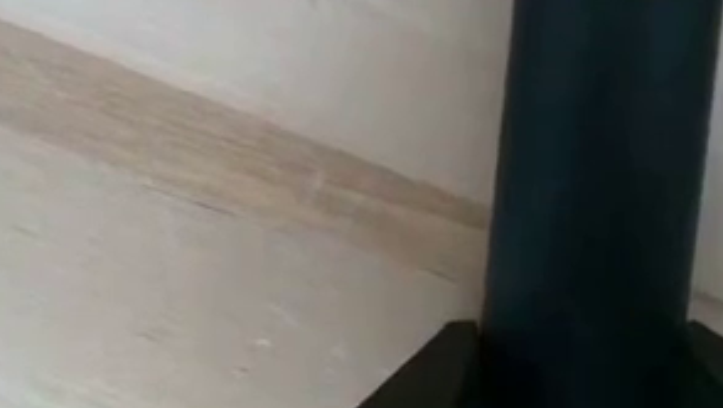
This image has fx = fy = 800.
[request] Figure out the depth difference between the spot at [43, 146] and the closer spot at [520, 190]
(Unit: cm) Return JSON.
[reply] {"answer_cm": 2.8}
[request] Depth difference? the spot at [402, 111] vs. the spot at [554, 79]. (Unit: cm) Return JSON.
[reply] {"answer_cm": 2.1}
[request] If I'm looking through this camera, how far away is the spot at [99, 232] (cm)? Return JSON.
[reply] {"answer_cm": 12.0}
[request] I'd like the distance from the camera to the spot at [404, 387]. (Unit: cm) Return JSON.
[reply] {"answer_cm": 8.3}
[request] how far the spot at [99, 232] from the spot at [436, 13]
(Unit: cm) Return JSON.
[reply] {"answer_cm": 5.6}
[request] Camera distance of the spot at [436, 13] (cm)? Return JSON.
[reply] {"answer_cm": 10.4}
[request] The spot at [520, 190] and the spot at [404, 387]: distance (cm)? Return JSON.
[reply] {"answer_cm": 2.6}
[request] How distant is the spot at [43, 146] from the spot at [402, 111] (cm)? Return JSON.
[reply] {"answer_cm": 5.0}
